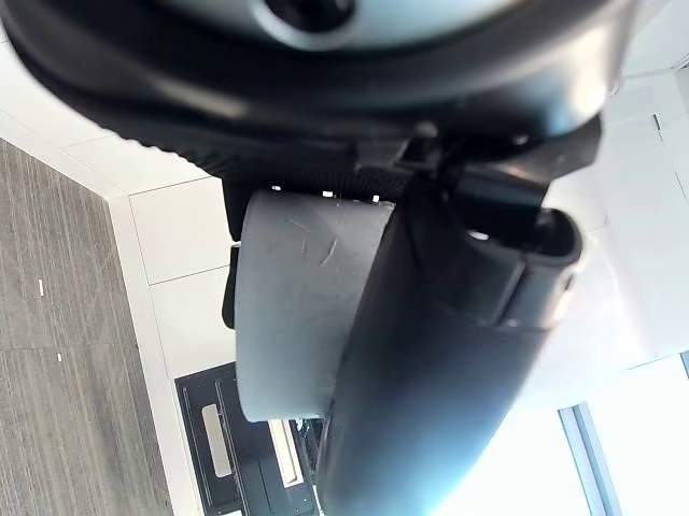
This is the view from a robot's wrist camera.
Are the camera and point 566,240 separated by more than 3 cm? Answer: Yes.
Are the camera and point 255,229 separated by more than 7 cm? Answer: Yes.
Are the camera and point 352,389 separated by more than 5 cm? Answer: Yes.
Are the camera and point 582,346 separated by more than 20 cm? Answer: No.
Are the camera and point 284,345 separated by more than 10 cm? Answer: No.
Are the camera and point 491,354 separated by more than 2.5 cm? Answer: Yes.
